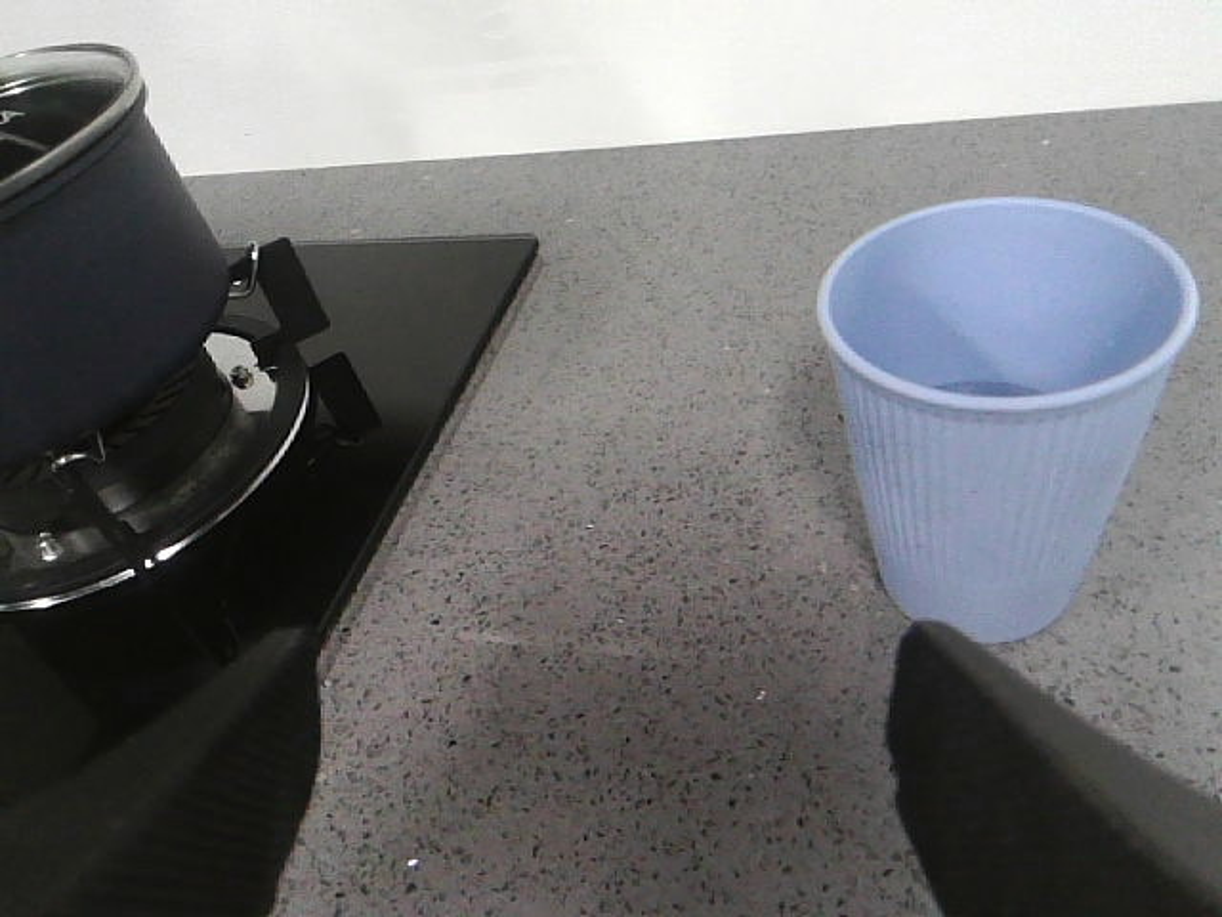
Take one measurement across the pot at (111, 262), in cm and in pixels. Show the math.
Physical size ≈ 13.9 cm
Edge pixels: (114, 48), (114, 421)
Size in the image = 421 − 48 = 373 px
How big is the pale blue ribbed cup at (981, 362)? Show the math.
Physical size ≈ 11.6 cm
Edge pixels: (885, 582), (1053, 201)
Size in the image = √((1053 − 885)² + (582 − 201)²) = 416 px
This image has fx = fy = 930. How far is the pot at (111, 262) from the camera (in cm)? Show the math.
Depth = focal length × physical size ÷ size in the image = 930 × 13.9 ÷ 373 = 34.7 cm
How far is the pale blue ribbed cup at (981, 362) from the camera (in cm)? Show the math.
Depth = focal length × physical size ÷ size in the image = 930 × 11.6 ÷ 416 = 25.9 cm
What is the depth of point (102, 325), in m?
0.320
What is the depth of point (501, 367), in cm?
42.7
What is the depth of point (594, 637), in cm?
30.7
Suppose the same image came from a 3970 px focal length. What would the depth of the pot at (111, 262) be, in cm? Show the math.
Depth = focal length × physical size ÷ size in the image = 3970 × 13.9 ÷ 373 = 147.9 cm
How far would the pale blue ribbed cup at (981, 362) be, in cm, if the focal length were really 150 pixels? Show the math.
Depth = focal length × physical size ÷ size in the image = 150 × 11.6 ÷ 416 = 4.2 cm
